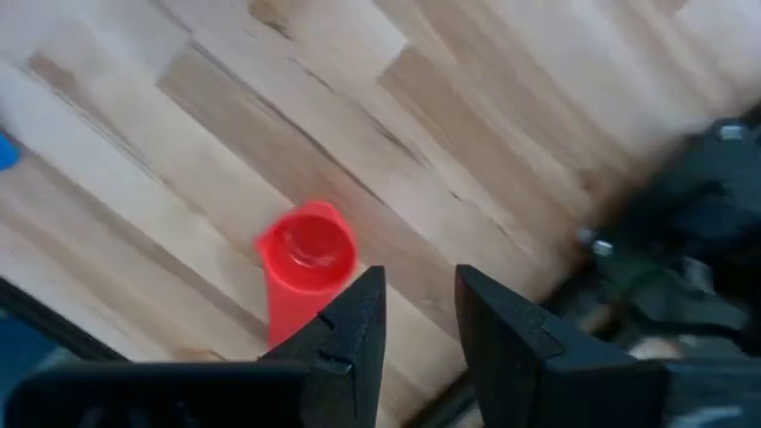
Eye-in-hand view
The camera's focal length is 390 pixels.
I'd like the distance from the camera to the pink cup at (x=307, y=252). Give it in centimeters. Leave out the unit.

26.5

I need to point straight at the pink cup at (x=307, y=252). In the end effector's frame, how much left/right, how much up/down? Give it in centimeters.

6.7 left; 6.2 down

